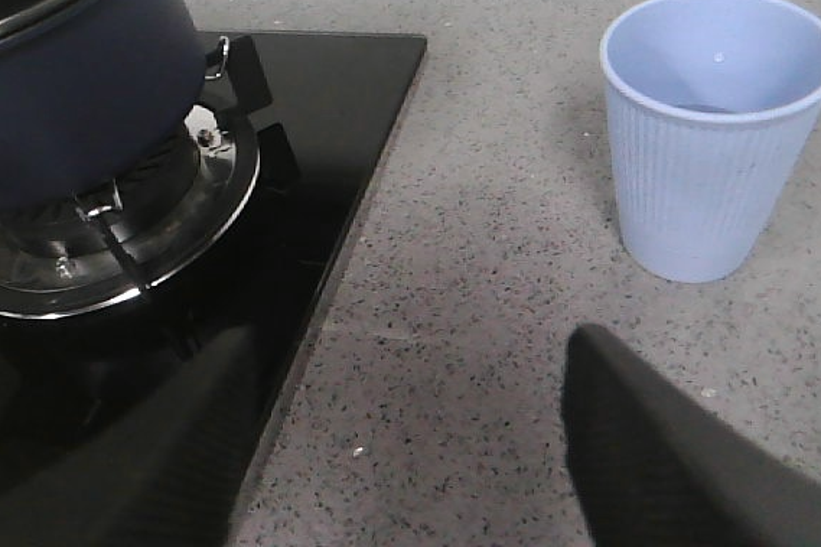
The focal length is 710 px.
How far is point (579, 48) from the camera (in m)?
0.45
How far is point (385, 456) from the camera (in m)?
0.28
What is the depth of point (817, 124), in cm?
37.4
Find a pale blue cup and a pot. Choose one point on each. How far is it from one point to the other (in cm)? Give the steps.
Pale blue cup: pixel (716, 129), depth ≈ 23.3 cm
Pot: pixel (54, 71), depth ≈ 28.0 cm
Difference in the image plane ≈ 24.0 cm
Depth difference = 28.0 - 23.3 = 4.7 cm
Total distance = sqrt(difference in the image plane^2 + depth difference^2) = sqrt(24.0^2 + 4.7^2) = 24.5 cm
